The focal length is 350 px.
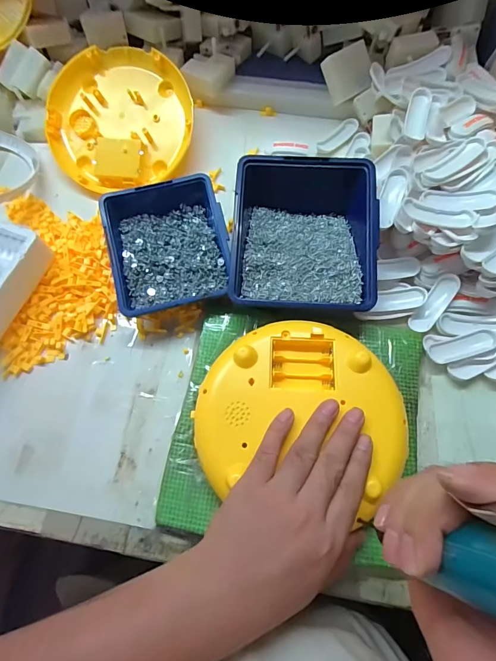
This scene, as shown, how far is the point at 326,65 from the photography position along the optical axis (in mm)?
452

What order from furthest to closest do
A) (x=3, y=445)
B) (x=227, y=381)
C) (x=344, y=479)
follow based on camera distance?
1. (x=3, y=445)
2. (x=227, y=381)
3. (x=344, y=479)

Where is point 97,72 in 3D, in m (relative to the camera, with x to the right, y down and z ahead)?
(-0.199, -0.340, 0.462)

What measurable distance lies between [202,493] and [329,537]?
0.396 feet

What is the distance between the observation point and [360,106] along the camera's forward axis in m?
0.462

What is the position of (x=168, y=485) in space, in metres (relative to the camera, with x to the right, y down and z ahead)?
(-0.072, 0.140, 0.316)

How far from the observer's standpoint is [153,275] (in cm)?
37.4

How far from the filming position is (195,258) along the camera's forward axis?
14.85 inches

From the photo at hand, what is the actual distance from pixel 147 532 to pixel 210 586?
0.364 feet

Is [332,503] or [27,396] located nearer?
[332,503]

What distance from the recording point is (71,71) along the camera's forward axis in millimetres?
445

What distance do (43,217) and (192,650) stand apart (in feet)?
1.527

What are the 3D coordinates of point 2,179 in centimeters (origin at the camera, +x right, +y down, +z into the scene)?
(-33.4, -20.6, 47.6)

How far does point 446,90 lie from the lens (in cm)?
41.1

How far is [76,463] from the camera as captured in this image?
33.6 centimetres

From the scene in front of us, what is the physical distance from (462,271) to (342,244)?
134 mm

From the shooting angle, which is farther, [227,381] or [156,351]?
[156,351]

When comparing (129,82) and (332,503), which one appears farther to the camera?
(129,82)

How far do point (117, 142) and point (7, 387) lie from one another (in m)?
0.320

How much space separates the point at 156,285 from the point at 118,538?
9.55 inches

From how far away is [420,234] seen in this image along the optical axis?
35.5cm

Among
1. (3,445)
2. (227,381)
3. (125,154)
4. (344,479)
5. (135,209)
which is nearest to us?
(344,479)

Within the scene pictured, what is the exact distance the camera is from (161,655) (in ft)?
0.707
